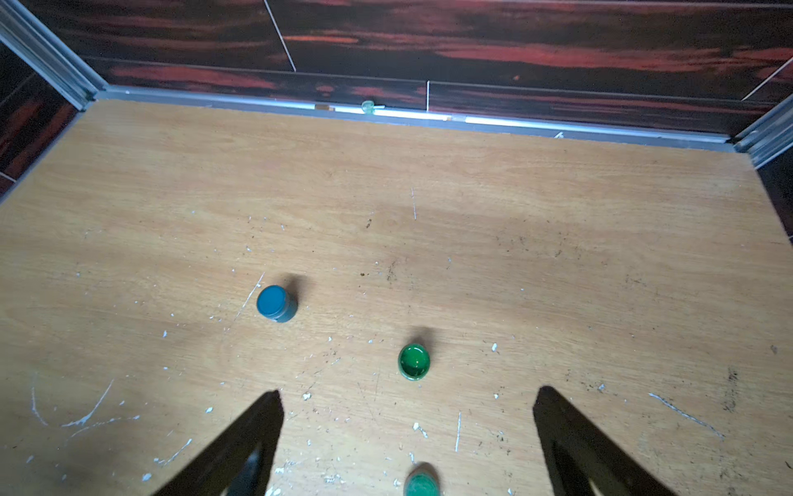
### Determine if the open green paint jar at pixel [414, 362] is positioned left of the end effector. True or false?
False.

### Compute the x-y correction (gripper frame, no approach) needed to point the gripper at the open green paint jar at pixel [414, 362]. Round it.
The gripper should go 1 centimetre to the right and 14 centimetres down.

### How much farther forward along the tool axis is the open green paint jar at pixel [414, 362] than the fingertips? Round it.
Something like 14 centimetres.

